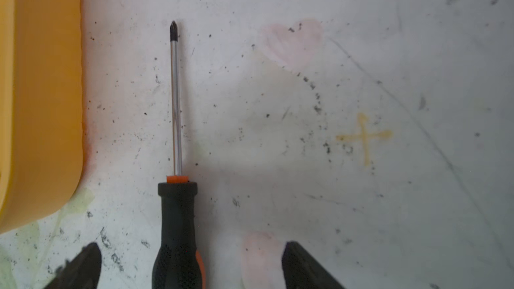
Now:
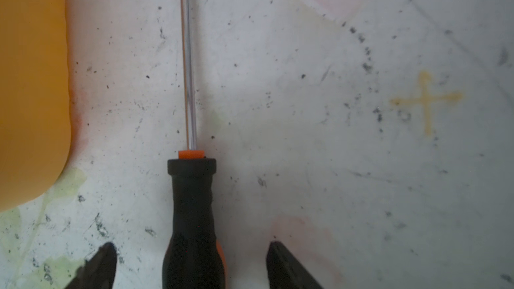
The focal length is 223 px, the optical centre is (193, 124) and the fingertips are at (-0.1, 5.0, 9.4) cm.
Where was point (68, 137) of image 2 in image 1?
[81, 162]
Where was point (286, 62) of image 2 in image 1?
[254, 104]
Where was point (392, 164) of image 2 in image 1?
[339, 189]
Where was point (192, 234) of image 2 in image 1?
[175, 245]
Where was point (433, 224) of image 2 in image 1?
[373, 240]
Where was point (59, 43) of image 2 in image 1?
[76, 87]
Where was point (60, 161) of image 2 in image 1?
[73, 182]
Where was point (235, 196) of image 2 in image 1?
[214, 214]
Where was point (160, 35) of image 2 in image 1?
[155, 80]
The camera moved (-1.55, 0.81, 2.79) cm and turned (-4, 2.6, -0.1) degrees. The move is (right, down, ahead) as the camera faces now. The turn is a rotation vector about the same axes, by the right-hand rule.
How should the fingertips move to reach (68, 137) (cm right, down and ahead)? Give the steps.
In image 1: (81, 162)
Lens distortion: small, but non-square pixels can throw off triangulation
Depth by eye ~ 13.5 cm
Right of the camera = (x - centre x) * depth / focal length = (68 - 193) * 13.5 / 223 = -7.6 cm
Down from the camera = (y - centre y) * depth / focal length = (137 - 124) * 13.5 / 223 = 0.8 cm
Offset = (right, down, depth) - fingertips = (-7.6, 0.8, 13.5) - (-0.1, 5.0, 9.4) = (-7.5, -4.2, 4.1) cm
Between the fingers? no
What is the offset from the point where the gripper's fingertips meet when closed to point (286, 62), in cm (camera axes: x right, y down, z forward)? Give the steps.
In image 1: (254, 104)
Lens distortion: small
With the camera's turn undone = (254, 104) rotated by (4, -2.6, 0.1) degrees = (244, 89)
Parallax in x = 244 - 286 = -42 px
Pixels from centre = 244 - 193 = 51 px
Depth = (focal length * move right - pixels from centre * move ahead) / parallax = (223 * (-1.55) - 51 * 2.79) / (-42) = (-345.65 - 142.29) / (-42) = -487.94 / (-42) = 11.6 cm
Right of the camera ~ 4.9 cm
Down from the camera ~ -3.0 cm
Offset = (right, down, depth) - fingertips = (4.9, -3.0, 11.6) - (-0.1, 5.0, 9.4) = (5.0, -8.0, 2.2) cm
Between the fingers? no
